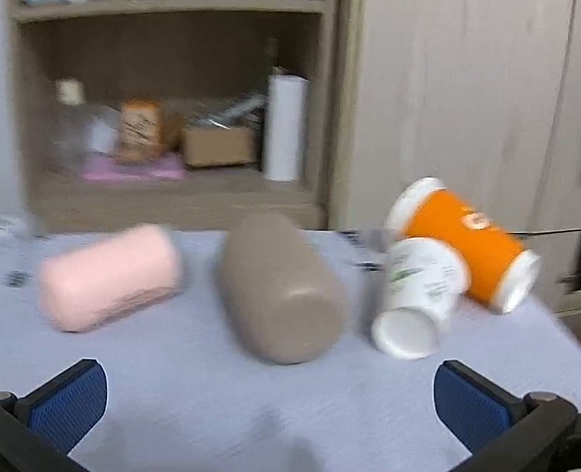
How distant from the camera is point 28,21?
68.7cm

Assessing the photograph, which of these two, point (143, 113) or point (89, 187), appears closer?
point (89, 187)

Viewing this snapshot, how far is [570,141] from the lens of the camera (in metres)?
0.826

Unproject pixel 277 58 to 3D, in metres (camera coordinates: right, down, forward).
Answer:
(-0.024, -0.350, 0.973)

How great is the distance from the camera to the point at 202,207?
2.634ft

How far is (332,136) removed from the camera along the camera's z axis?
79.4 cm

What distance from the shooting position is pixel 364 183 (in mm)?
792

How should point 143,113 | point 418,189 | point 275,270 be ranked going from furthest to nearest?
point 143,113 > point 418,189 > point 275,270

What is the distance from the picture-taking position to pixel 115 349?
361 mm

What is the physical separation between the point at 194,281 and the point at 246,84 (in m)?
0.659

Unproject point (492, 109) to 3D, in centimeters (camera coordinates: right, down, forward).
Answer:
(32.9, -20.4, 77.0)

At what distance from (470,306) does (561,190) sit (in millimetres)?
568

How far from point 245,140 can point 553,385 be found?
2.251 ft

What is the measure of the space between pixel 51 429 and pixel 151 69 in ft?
3.159

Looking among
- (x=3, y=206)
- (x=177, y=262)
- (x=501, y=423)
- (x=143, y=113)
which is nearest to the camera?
(x=501, y=423)

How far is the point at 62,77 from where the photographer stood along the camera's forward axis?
902 millimetres

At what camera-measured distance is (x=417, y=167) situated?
79.7 centimetres

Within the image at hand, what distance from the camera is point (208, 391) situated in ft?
1.100

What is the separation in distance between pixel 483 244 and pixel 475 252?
1.0cm

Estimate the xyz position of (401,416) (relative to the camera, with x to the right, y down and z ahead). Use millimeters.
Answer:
(76, 122, 327)

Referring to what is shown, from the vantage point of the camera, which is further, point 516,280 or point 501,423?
point 516,280

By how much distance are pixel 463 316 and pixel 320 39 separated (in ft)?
1.620

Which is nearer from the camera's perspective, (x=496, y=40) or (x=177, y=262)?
(x=177, y=262)
